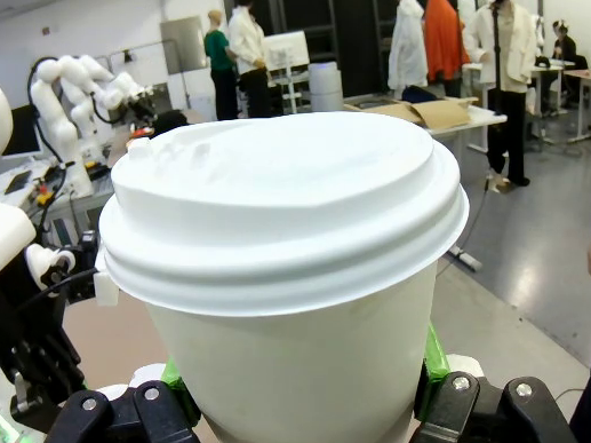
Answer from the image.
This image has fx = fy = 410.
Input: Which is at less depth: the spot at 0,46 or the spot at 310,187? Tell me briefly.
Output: Going with the spot at 310,187.
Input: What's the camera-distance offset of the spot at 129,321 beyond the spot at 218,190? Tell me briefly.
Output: 0.722 meters, approximately.
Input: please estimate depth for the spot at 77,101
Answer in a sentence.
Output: That's 2.086 meters.
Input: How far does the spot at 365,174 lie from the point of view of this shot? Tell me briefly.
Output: Estimated at 0.073 meters.
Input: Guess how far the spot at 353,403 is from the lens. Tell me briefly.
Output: 0.089 meters or so.
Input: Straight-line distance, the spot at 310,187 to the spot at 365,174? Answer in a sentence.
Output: My estimate is 0.010 meters.
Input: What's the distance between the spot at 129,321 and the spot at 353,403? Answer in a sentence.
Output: It's about 0.804 meters.
